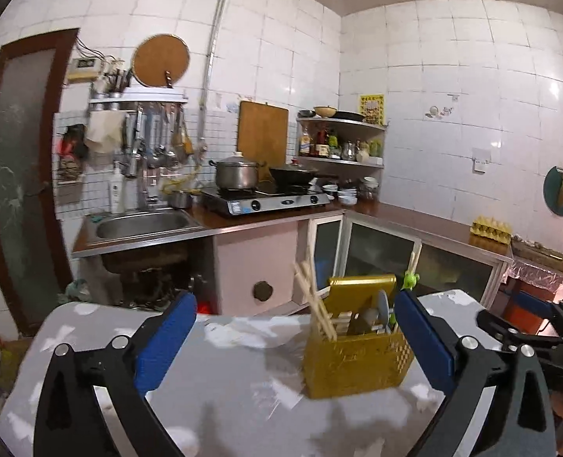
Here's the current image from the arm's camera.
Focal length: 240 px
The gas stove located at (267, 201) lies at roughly 49 inches from the camera.
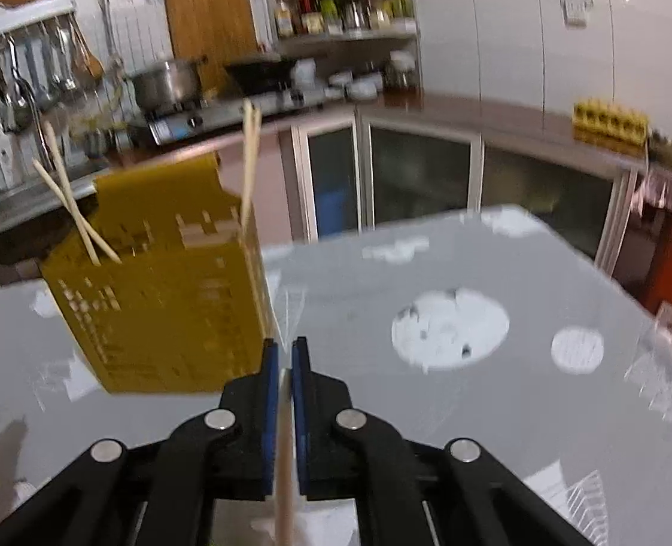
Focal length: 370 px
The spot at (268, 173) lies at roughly 51 inches from the camera.
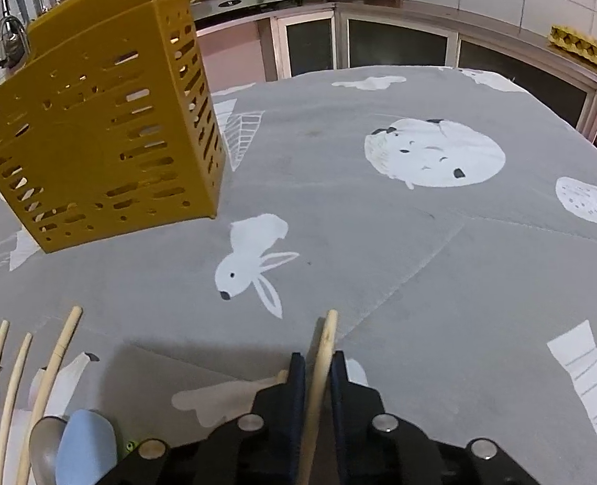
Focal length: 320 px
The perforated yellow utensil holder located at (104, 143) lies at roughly 6 inches from the camera.
